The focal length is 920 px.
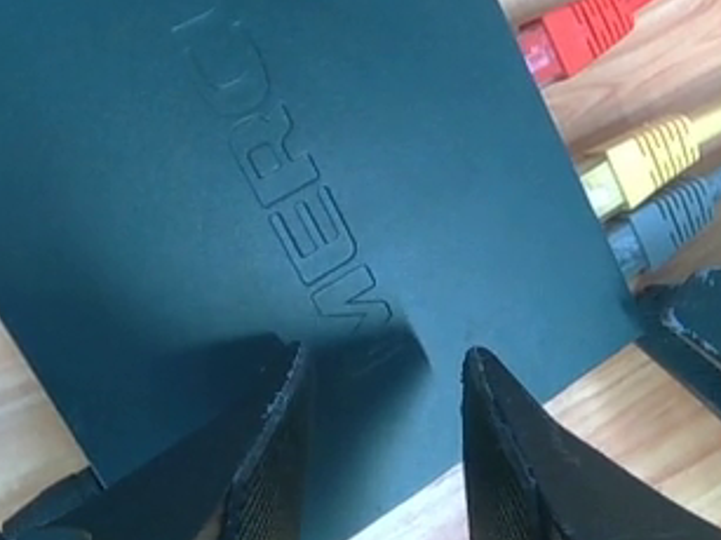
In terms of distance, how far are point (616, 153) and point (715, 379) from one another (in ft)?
0.176

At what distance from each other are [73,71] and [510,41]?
0.074 m

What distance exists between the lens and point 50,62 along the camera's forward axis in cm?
13.5

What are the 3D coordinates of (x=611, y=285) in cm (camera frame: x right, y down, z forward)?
(4.8, 0.3, 17.2)

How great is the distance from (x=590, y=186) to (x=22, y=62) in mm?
108

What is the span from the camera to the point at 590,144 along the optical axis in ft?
0.652

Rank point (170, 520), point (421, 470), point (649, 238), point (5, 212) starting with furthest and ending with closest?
point (649, 238) → point (421, 470) → point (5, 212) → point (170, 520)

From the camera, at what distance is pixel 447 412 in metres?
0.161

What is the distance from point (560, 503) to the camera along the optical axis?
0.086 meters

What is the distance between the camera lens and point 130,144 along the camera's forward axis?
5.50 inches

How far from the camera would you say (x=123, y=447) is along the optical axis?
0.466ft

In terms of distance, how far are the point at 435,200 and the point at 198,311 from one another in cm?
4.4

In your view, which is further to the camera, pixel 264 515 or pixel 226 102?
pixel 226 102

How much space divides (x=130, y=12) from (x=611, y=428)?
0.135 meters

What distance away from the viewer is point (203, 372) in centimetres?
14.5

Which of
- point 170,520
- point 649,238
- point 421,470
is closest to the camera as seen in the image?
point 170,520

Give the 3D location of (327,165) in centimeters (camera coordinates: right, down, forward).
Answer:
(-0.5, -1.7, 15.0)

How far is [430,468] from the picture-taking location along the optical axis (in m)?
0.161

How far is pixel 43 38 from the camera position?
0.442 feet

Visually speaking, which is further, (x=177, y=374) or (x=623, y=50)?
(x=623, y=50)

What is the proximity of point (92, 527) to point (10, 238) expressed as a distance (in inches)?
2.66

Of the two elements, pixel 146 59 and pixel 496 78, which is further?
pixel 496 78

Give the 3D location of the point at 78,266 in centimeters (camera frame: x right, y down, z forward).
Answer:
(-4.2, -0.1, 13.8)
